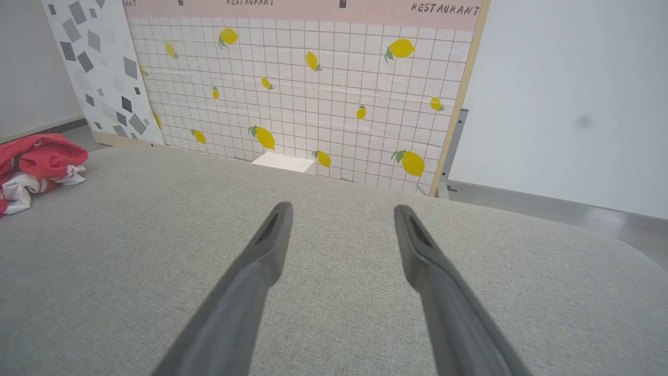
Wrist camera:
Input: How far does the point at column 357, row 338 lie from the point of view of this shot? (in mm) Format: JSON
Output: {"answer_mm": 224}
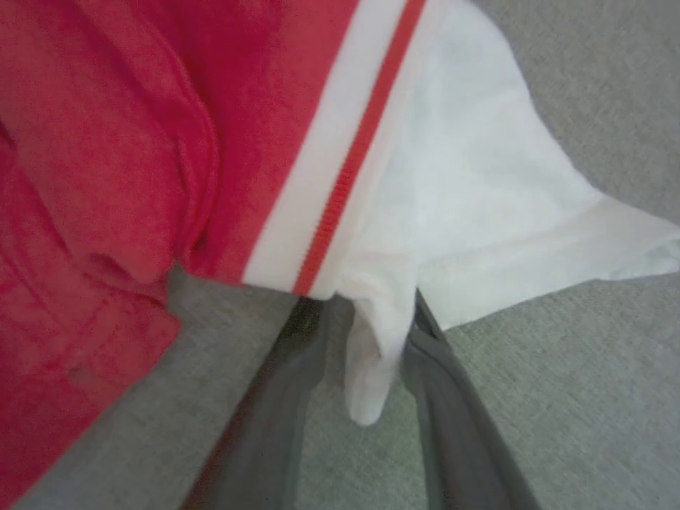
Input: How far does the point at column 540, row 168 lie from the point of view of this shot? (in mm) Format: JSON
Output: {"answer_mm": 97}
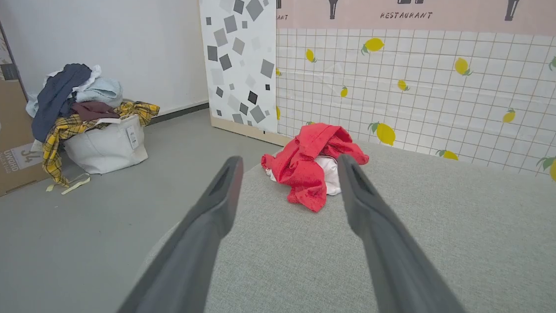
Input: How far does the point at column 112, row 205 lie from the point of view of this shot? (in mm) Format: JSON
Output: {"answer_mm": 992}
